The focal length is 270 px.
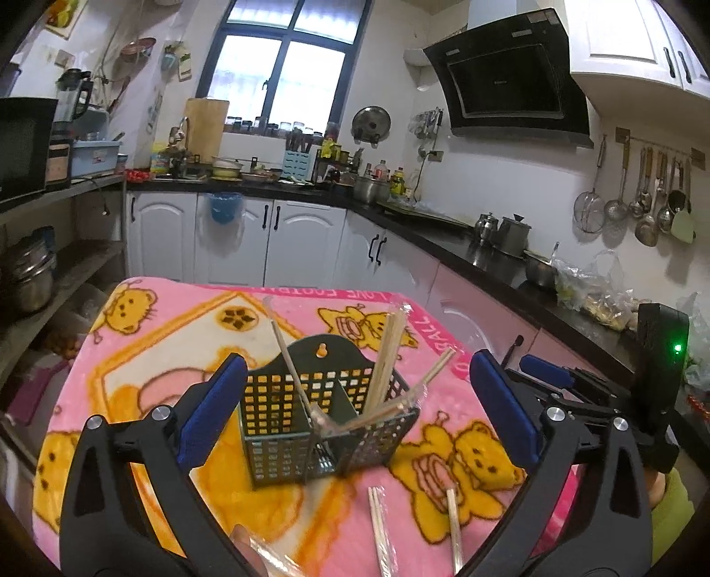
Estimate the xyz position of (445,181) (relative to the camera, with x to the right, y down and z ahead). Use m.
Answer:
(0.559, -0.621, 1.541)

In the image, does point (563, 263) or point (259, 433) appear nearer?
point (259, 433)

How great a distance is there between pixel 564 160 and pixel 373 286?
1.036 m

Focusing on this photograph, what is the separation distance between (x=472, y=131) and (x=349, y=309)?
124.2 cm

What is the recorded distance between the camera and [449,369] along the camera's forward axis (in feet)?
1.680

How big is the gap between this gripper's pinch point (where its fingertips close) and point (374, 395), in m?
0.187

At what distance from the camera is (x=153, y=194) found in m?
1.057

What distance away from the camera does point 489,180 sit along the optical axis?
1233 mm

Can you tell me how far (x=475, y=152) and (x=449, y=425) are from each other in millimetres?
1451

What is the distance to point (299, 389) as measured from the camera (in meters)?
0.251

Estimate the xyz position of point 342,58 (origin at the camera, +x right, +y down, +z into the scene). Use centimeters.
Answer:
(-9.9, -176.1, 162.0)

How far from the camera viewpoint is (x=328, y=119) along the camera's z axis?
5.872 feet

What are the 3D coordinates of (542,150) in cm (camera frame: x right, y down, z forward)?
(85.0, -59.9, 91.6)

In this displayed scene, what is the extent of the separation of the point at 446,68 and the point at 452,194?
0.763 metres

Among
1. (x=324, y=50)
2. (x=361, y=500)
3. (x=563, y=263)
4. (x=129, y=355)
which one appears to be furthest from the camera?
(x=324, y=50)

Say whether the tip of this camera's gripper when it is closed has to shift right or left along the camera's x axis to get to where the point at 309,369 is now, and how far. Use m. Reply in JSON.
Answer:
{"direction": "left", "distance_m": 0.046}

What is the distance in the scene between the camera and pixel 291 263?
150.6cm

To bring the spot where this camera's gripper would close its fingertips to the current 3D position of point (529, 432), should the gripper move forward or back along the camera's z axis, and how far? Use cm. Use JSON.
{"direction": "back", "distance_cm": 6.8}

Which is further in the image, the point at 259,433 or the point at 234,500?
the point at 259,433

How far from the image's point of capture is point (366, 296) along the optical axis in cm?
74.9

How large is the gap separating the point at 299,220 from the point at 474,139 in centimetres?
110.4

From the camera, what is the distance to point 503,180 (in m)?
1.146

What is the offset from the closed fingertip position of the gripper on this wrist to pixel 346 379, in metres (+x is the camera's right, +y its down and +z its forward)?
(-0.009, 0.072, 0.160)

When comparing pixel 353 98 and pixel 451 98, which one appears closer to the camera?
pixel 451 98

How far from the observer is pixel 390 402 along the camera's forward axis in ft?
0.587

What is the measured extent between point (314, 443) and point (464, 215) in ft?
4.726

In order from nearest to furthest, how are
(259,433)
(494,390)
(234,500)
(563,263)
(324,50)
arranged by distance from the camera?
(494,390), (234,500), (259,433), (563,263), (324,50)
